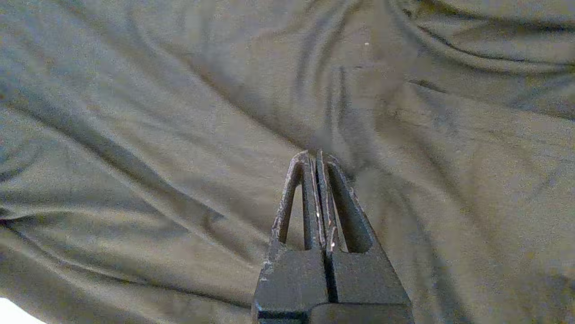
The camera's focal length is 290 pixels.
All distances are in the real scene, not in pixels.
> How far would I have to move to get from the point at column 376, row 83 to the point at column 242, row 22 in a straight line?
104 mm.
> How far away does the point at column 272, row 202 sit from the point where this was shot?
207 mm.
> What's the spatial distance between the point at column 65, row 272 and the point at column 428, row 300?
281 mm.
